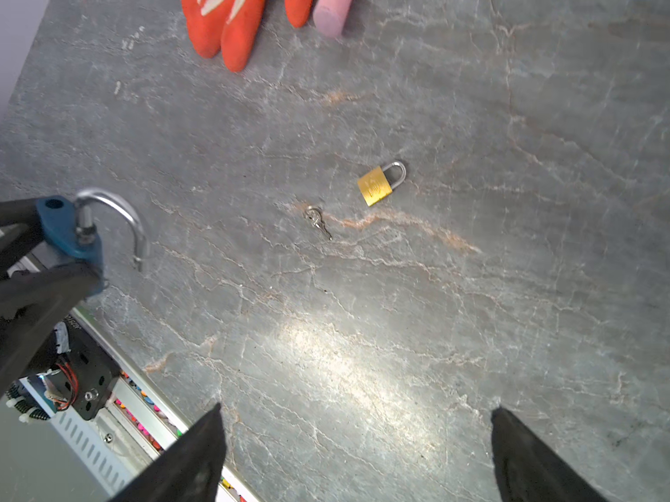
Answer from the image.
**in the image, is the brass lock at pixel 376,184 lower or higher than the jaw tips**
Higher.

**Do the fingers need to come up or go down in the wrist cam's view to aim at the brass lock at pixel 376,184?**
Up.

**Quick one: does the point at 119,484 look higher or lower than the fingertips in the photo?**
Lower.

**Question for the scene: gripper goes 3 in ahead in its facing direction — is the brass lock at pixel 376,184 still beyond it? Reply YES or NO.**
YES.

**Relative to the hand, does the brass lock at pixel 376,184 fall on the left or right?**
Right.

